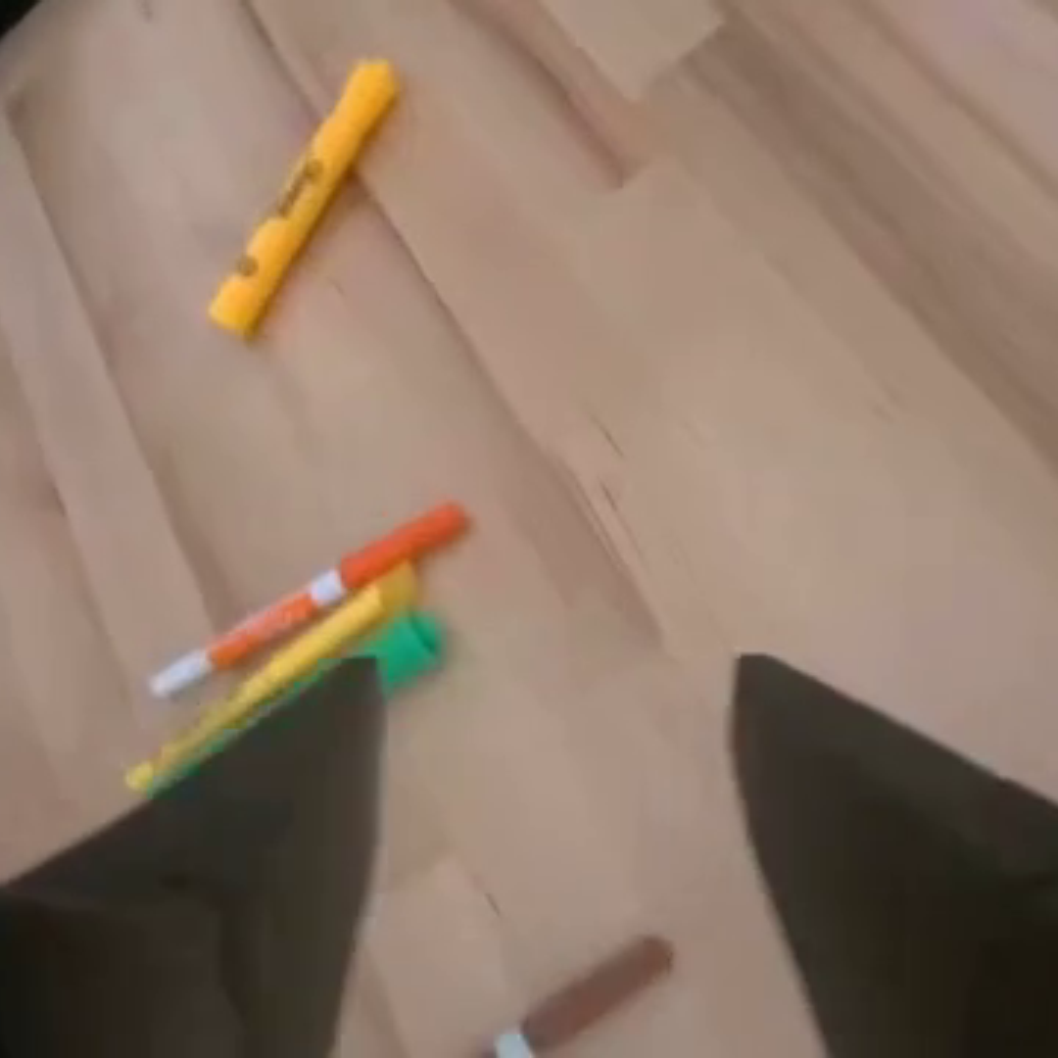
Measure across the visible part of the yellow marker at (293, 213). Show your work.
Real size ~ 12.1 cm
Endpoints: (224, 328), (386, 62)
Apparent size = sqrt((386 - 224)**2 + (328 - 62)**2) = 311 px
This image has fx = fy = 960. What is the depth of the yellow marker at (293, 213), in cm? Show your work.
Depth = focal length * real size / apparent size = 960 * 12.1 / 311 = 37.4 cm
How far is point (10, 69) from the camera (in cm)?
50.0
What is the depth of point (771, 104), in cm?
30.8
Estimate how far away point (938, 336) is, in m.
0.269
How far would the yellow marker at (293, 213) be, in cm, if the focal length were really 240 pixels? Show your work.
Depth = focal length * real size / apparent size = 240 * 12.1 / 311 = 9.3 cm
